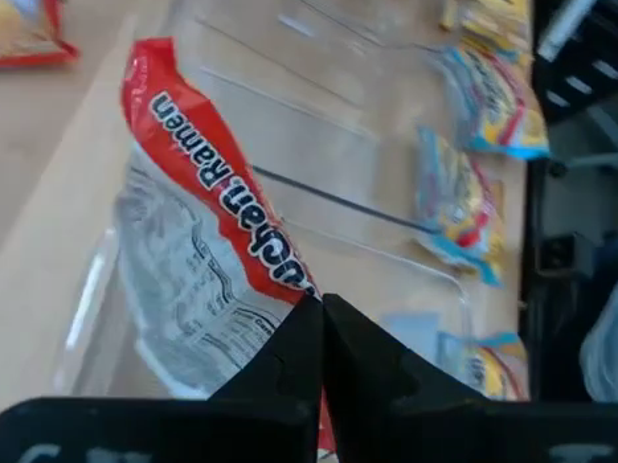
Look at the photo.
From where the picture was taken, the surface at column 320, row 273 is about 38.2cm away.
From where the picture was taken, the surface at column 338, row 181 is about 41.8cm away.
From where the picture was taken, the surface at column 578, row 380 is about 47.2cm away.
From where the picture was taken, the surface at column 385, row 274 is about 41.2cm away.
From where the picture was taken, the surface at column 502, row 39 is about 54.8cm away.
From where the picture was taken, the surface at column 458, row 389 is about 6.3cm away.
